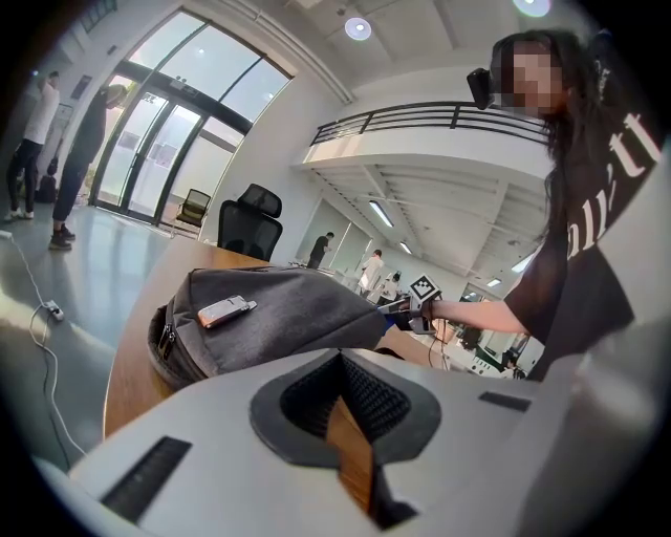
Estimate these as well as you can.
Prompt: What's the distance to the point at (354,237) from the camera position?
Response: 514 cm

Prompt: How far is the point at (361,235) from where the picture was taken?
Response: 513 cm

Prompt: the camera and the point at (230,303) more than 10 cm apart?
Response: Yes

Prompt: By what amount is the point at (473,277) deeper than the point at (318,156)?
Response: 151 cm

